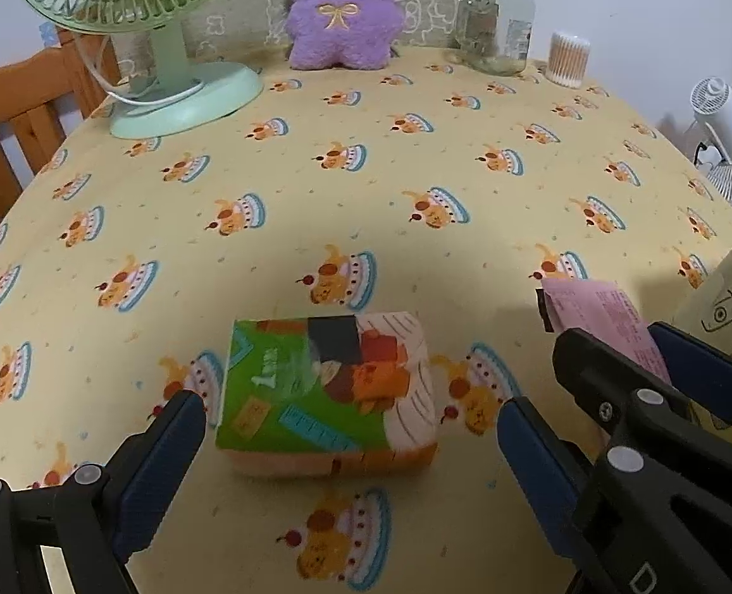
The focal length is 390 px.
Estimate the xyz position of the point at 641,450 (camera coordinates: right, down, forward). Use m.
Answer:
(0.055, 0.031, 0.059)

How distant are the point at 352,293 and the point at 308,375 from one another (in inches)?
2.59

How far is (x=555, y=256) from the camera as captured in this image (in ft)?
0.661

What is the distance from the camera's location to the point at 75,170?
0.887ft

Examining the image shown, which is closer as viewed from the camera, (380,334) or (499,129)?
(380,334)

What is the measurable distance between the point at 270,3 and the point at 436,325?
0.502 metres

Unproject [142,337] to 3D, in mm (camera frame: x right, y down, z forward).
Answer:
(-106, 20, 163)

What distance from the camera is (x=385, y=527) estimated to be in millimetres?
116

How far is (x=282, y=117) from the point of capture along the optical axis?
1.018 feet

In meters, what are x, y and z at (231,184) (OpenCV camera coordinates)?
(-0.090, -0.076, 0.243)

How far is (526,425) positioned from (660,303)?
165mm

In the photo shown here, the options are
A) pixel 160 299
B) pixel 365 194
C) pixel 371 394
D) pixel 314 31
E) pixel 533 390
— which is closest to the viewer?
pixel 371 394

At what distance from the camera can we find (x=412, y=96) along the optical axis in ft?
1.126

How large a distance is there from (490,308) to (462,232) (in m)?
0.054

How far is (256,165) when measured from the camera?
0.256 m

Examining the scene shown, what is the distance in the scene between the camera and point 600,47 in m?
0.476

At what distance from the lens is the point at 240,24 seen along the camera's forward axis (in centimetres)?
42.5

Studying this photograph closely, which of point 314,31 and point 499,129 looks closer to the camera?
point 499,129

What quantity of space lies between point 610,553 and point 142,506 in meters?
0.088

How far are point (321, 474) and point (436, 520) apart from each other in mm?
44

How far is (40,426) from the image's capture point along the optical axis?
12.7cm

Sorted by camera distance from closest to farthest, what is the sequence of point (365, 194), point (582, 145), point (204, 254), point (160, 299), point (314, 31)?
point (160, 299), point (204, 254), point (365, 194), point (582, 145), point (314, 31)
